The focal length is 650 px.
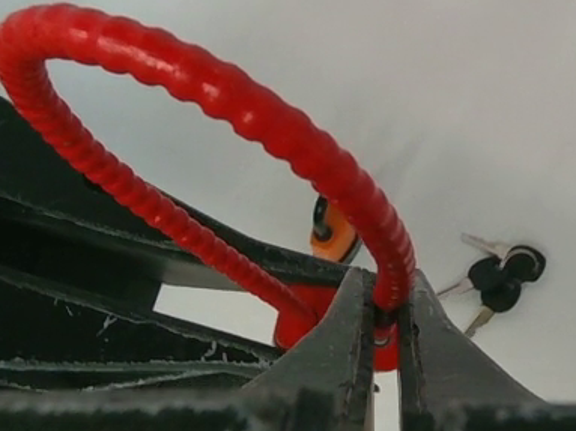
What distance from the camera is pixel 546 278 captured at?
0.380m

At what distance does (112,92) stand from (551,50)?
32.2cm

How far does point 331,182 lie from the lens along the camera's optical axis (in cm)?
10.0

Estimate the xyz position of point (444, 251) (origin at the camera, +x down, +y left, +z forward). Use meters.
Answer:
(0.023, -0.099, 0.400)

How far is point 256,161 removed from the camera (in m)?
0.453

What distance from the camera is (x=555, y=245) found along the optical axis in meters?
0.386

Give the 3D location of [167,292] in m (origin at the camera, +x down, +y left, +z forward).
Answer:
(0.049, 0.075, 0.435)

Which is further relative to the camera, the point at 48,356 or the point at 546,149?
the point at 546,149

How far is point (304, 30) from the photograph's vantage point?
0.490 m

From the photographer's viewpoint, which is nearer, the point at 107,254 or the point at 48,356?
the point at 48,356

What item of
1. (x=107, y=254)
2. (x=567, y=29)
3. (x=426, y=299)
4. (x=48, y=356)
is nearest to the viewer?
(x=426, y=299)

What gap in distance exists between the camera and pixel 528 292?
379mm

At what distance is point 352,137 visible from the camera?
0.446 m

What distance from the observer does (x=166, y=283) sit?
18.9 centimetres

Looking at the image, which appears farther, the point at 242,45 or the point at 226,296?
the point at 242,45

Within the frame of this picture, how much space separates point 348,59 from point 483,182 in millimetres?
138

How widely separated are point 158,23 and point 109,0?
0.166ft

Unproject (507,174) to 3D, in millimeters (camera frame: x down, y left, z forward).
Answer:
(-27, -145, 411)

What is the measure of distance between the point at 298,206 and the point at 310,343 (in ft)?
1.096

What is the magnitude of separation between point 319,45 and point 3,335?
0.381 m

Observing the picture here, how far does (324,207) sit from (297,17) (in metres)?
0.186

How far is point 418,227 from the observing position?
410 millimetres

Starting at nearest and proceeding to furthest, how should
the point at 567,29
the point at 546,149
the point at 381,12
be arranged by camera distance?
the point at 546,149
the point at 567,29
the point at 381,12
